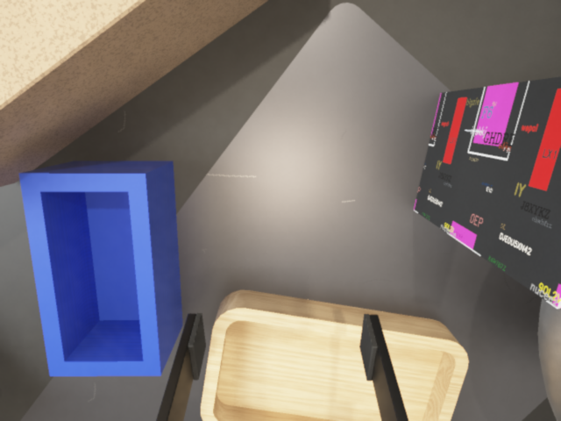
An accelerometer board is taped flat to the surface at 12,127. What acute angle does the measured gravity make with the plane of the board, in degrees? roughly 0°
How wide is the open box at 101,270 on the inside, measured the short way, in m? roughly 0.039 m
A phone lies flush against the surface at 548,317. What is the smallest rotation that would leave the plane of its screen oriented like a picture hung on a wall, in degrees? roughly 21°
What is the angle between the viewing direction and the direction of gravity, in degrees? roughly 14°
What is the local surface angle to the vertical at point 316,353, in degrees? roughly 90°
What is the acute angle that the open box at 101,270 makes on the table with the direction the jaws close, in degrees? roughly 90°
